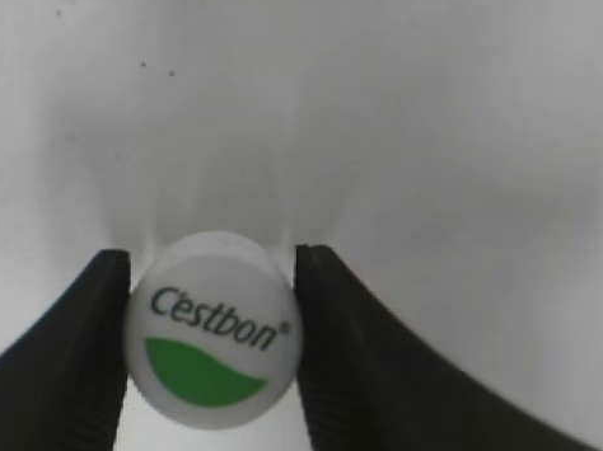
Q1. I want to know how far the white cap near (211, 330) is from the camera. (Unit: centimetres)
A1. Approximately 10.8 centimetres.

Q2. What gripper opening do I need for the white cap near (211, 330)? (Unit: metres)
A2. Approximately 0.031 metres.

